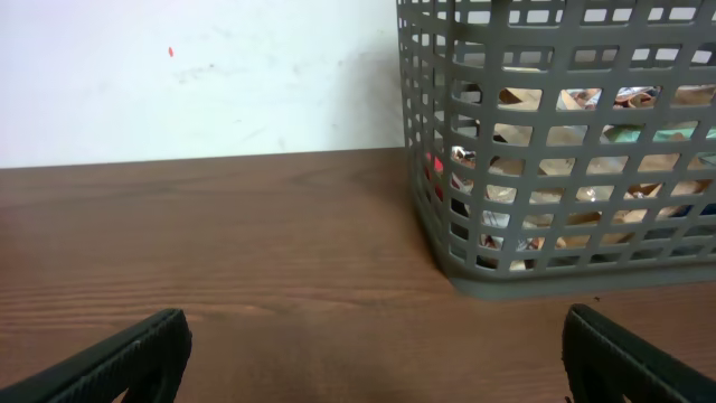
Operator: Camera-to-basket at (563, 190) range (centimeters)?
Robot: About 25.7 centimeters.
Operator: From the jaws, how far left or right is the basket at (563, 190) (centimeters)?
Robot: Right: 14.5 centimeters.
